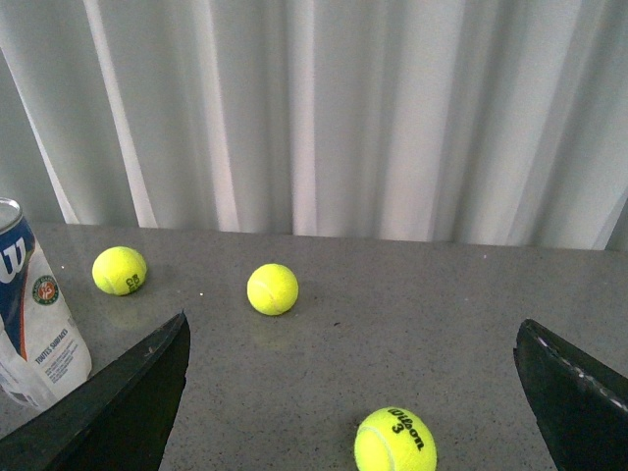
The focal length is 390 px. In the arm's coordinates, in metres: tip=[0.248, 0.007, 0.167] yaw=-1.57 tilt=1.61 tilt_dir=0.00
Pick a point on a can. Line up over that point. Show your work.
Can: pixel (44, 353)
Where the gripper would land: below the picture
Offset right in the picture ~ -0.267 m
Offset up in the picture ~ 0.193 m
Picture right, in the arm's axes = (cos(yaw), sin(yaw)) = (cos(-1.57), sin(-1.57)) = (0.001, -1.000)
Picture up, in the arm's axes = (-sin(yaw), cos(yaw)) = (1.000, 0.001)
Move = offset right * picture right + offset up * picture up = -0.267 * (0.001, -1.000) + 0.193 * (1.000, 0.001) = (0.193, 0.267) m
Target = tip + move = (0.248, 0.007) + (0.193, 0.267) = (0.441, 0.274) m
Distance to move = sqrt(0.193**2 + 0.267**2) = 0.329 m
Lined up before moving (within 0.02 m)? 0.329 >= 0.02, so no
